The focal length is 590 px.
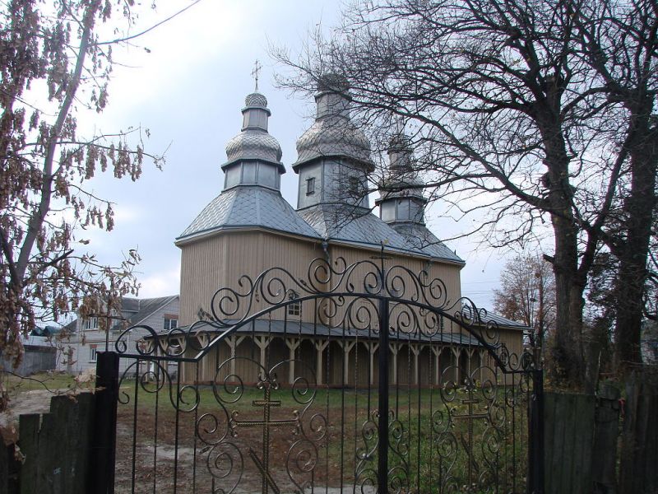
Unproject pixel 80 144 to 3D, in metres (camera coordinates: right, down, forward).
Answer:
(-1.75, -0.72, 4.14)

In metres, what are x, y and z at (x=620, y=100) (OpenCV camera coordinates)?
(3.67, -1.84, 7.40)

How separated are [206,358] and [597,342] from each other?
12649 millimetres

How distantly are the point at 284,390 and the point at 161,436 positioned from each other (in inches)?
304

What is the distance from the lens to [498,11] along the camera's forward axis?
8289 millimetres

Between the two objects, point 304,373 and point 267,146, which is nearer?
point 304,373

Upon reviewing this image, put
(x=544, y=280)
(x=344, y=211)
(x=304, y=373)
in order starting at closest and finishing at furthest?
(x=344, y=211) < (x=304, y=373) < (x=544, y=280)

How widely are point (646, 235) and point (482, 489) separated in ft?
12.4

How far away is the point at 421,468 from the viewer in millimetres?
7262

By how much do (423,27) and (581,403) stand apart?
586 centimetres

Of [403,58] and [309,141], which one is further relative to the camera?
[309,141]

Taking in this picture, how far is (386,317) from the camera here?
4758 millimetres

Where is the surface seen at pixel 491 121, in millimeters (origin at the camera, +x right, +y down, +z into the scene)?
(2470, -1907, 8930)

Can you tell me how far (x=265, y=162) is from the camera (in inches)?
992

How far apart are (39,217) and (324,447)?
19.6 ft

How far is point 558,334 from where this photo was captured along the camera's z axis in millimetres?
8742

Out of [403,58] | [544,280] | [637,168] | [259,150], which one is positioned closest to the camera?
[637,168]

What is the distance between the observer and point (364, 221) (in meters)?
25.4

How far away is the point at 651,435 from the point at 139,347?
4.77m

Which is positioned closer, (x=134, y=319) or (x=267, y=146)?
(x=267, y=146)

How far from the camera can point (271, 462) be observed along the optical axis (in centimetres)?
798

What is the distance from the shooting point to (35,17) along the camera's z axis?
12.3 feet

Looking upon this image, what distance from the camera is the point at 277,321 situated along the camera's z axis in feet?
65.8
